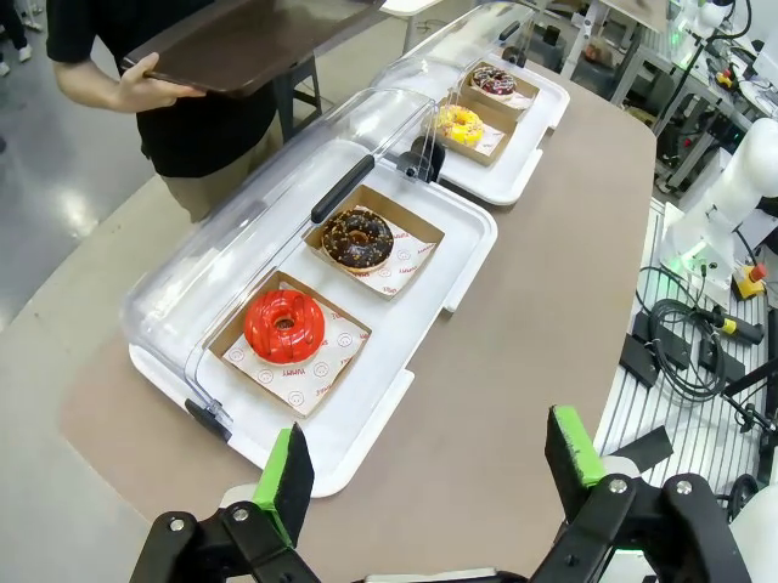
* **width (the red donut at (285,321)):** 90 mm.
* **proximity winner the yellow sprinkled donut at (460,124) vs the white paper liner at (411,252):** The white paper liner.
